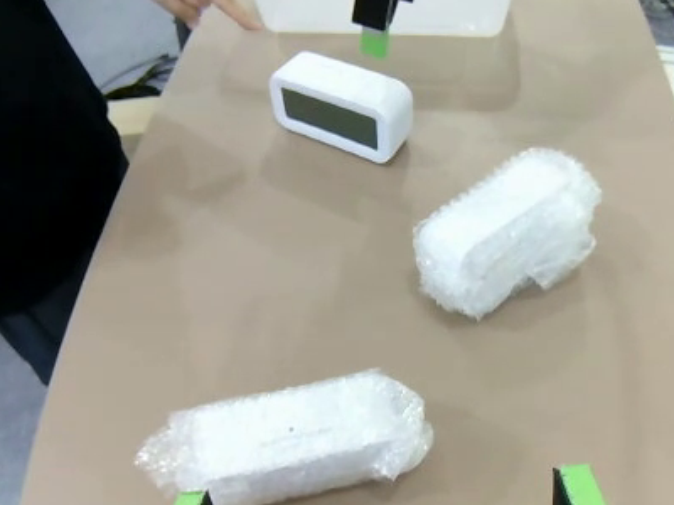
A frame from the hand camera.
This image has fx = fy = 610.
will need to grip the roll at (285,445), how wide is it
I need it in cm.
7.2 centimeters.

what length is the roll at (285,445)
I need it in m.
0.175 meters.

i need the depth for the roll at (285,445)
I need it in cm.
37.1 centimeters.

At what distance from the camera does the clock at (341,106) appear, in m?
0.540 meters.

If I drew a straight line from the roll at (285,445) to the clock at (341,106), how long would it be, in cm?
32.4 centimeters.

